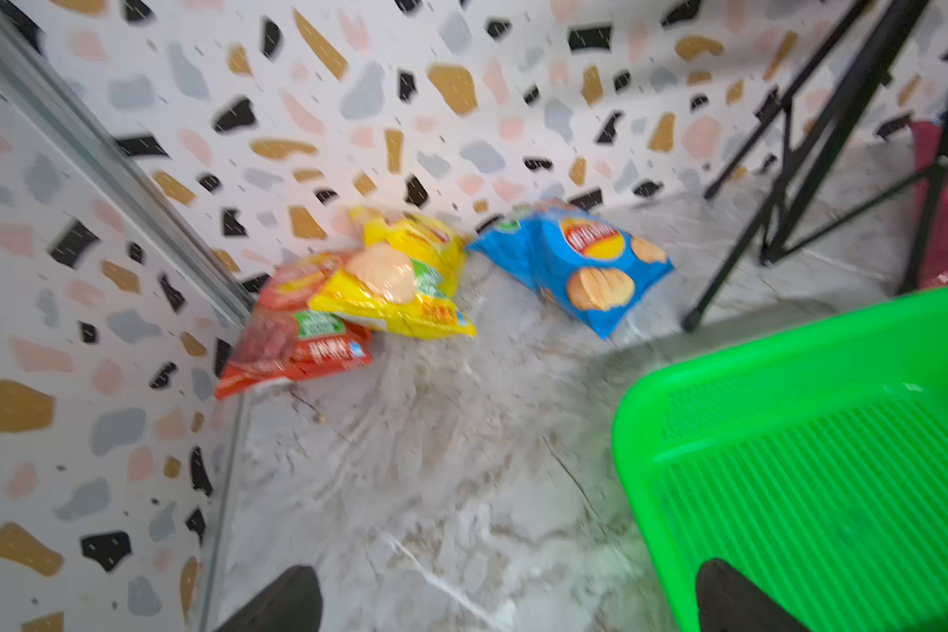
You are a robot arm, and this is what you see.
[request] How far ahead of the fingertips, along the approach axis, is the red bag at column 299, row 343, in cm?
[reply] 29.5 cm from the fingertips.
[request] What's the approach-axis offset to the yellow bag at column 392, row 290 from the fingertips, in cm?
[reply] Around 31.1 cm to go.
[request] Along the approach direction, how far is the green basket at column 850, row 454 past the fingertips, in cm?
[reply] 21.2 cm forward.
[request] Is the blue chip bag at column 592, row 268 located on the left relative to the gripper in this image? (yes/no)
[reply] No.
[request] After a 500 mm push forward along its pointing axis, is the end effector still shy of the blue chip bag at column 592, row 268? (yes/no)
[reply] No.
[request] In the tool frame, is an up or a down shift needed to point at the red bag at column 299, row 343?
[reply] To aim directly at the red bag at column 299, row 343, the end effector must shift, in its own frame, down.
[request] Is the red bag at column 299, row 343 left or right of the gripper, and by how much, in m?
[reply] From here, 0.211 m left.
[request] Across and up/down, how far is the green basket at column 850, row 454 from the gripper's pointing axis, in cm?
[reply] Move 31.0 cm right and 14.4 cm down.
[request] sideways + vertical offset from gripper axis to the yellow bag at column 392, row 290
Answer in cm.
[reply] It's 11.5 cm left and 3.2 cm down in the gripper's frame.
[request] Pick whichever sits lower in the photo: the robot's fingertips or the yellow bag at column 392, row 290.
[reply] The robot's fingertips are lower in the photo.
